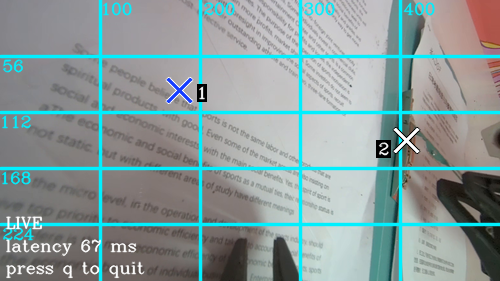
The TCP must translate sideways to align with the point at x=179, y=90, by 3.0 cm to the left.
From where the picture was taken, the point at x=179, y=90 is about 8.7 cm away.
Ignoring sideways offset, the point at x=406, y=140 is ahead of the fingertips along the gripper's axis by 10.7 cm.
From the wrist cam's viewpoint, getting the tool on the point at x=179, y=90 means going up.
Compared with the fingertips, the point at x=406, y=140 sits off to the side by 13.8 cm to the right.
